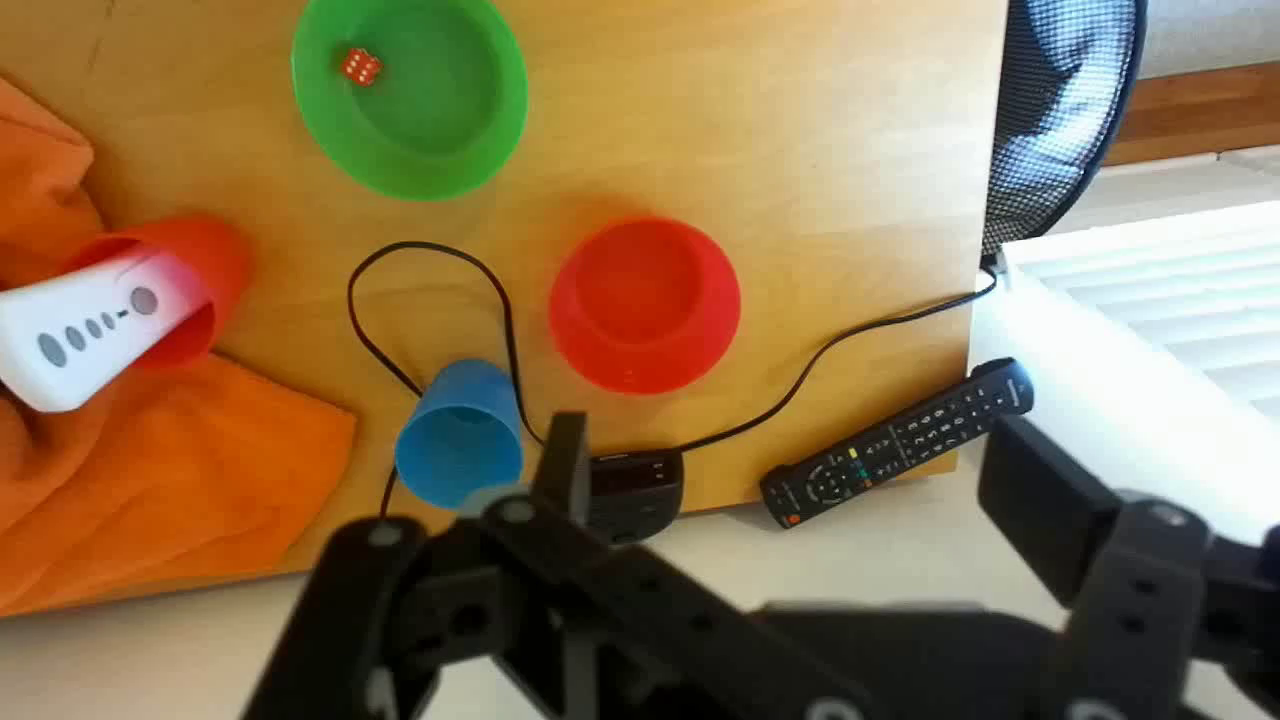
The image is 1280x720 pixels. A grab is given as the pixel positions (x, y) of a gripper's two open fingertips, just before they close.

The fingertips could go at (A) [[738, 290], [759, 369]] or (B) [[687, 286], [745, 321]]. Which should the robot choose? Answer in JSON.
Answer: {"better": "B", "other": "finger_hits_object"}

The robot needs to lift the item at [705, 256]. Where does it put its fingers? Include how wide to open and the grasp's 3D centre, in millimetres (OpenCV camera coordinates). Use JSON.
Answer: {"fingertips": [[651, 320], [680, 396]], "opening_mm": 63, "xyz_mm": [15, -3, 506]}

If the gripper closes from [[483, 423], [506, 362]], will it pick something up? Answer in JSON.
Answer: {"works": true}

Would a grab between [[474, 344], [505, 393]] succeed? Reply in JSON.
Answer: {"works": false, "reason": "finger_hits_object"}

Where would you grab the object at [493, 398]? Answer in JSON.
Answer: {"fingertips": [[407, 378], [535, 419]]}

